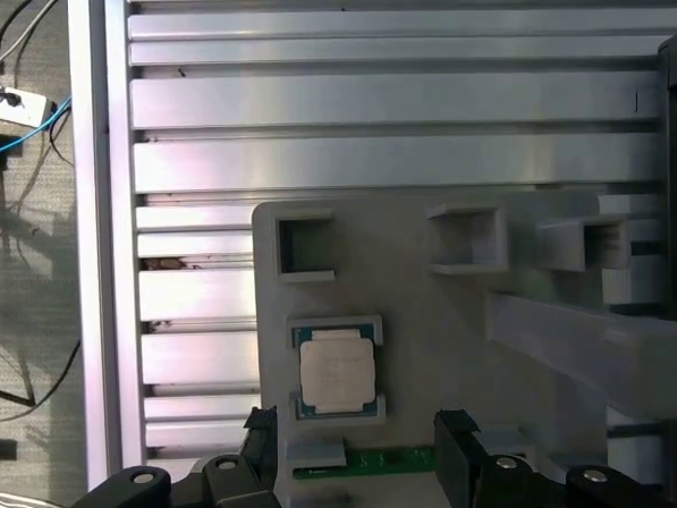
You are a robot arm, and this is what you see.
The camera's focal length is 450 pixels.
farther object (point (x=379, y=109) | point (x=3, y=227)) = point (x=3, y=227)
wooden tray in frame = no
